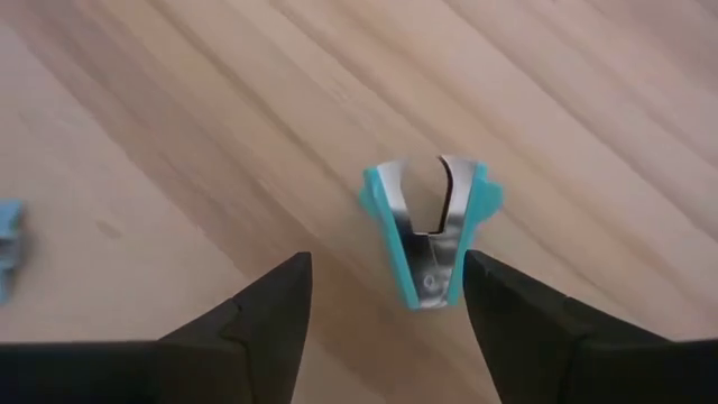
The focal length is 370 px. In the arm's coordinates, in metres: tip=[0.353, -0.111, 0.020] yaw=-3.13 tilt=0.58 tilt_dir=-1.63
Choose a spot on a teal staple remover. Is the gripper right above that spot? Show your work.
Teal staple remover: pixel (427, 253)
Going straight down, the gripper lands at: (378, 270)
Error right in the image ≈ 0.017 m
Error up in the image ≈ 0.006 m
Image right, in the arm's axes = (cos(yaw), sin(yaw)) = (cos(-3.13), sin(-3.13)) = (-1.000, -0.012)
Image up, in the arm's axes = (-sin(yaw), cos(yaw)) = (0.012, -1.000)
Move = error right × image right + error up × image up = 0.017 × (-1.000, -0.012) + 0.006 × (0.012, -1.000) = (-0.017, -0.006) m
New position = tip + move = (0.353, -0.111) + (-0.017, -0.006) = (0.336, -0.117) m
Length of the move = √((-0.017)² + (-0.006)²) = 0.018 m
Lined up (within 0.02 m)? 0.018 < 0.02, so yes
